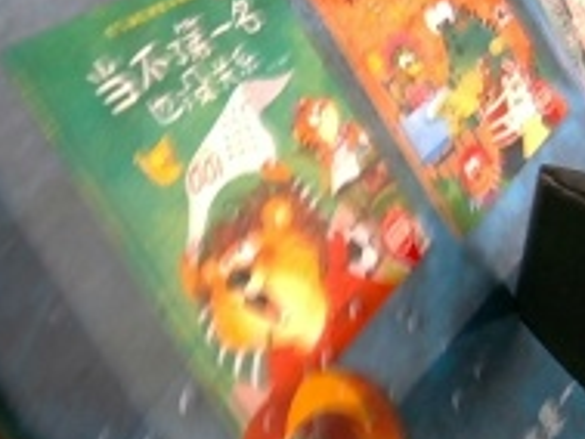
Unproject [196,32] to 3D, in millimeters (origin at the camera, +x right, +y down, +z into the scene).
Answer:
(-13, -25, 86)

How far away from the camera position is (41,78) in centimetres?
7.3

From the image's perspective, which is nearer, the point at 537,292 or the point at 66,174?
the point at 66,174

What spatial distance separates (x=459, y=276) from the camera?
9.5 cm

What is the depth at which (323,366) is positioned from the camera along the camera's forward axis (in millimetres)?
91

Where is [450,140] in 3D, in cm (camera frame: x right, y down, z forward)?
(2.4, -1.2, 10.8)

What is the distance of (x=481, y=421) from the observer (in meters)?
0.093

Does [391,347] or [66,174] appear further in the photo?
[391,347]

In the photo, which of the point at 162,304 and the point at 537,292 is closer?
the point at 162,304

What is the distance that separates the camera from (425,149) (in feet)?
0.343

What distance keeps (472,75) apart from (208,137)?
2.07 inches

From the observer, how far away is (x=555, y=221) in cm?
9.1

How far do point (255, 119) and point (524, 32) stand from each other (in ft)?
0.211

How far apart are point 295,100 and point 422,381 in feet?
0.134

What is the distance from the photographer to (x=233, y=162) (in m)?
0.085

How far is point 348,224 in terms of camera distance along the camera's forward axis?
0.311 ft

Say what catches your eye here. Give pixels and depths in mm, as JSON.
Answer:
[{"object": "printed cover", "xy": [270, 174], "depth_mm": 88}]
